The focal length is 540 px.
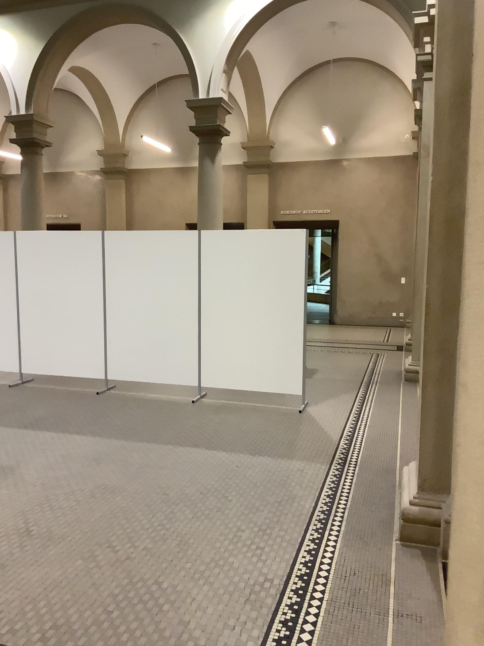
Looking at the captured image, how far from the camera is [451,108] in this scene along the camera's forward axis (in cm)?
297

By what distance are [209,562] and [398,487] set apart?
138cm

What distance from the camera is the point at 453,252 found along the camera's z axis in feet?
10.2

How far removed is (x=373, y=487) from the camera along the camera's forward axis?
3.77 m

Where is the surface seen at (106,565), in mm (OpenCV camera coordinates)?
(-696, 1283, 2770)

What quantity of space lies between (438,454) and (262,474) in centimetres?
139

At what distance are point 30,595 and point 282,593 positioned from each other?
119 centimetres

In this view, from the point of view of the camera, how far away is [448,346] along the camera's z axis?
3.13 metres

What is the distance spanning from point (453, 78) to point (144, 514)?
3.12m

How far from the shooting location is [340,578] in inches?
106

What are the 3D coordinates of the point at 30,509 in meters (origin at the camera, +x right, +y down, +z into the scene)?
(-1.31, 1.21, 3.36)

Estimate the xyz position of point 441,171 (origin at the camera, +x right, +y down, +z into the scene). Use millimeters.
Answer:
(1146, -825, 3080)

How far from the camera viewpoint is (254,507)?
3438 millimetres

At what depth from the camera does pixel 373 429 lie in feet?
16.0

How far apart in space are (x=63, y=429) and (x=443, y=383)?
10.7 feet

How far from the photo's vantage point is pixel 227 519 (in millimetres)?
3266

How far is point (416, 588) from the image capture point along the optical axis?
2611mm
